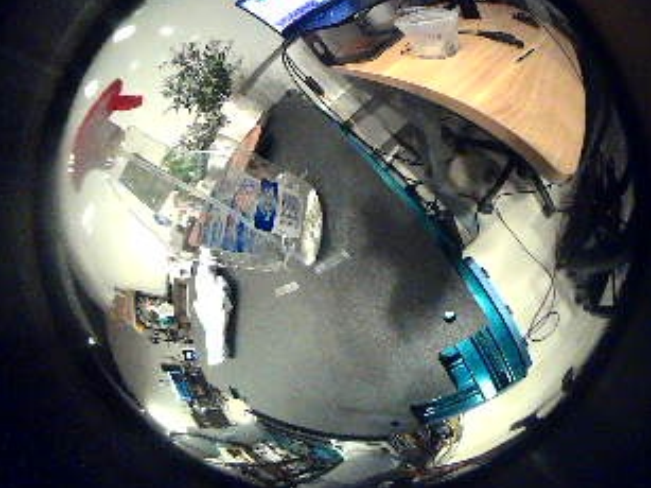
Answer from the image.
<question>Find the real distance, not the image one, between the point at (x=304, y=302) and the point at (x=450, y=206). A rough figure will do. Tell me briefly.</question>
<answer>roughly 904 millimeters</answer>
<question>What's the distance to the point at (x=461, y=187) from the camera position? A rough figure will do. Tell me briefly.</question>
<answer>It's about 651 millimeters away.</answer>
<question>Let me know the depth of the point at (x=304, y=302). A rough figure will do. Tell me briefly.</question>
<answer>188 millimeters or so.</answer>
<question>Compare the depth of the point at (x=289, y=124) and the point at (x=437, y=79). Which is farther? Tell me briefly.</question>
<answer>The point at (x=289, y=124) lies farther out.</answer>
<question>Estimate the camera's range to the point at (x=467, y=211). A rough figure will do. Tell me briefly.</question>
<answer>Approximately 635 millimeters.</answer>
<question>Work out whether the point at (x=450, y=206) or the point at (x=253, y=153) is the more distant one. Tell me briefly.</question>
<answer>My answer is the point at (x=450, y=206).</answer>
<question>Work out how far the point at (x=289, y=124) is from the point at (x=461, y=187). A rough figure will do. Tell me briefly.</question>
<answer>~916 millimeters</answer>
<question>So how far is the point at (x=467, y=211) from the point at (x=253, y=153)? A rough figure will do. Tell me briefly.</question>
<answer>Looks like 970 millimeters.</answer>
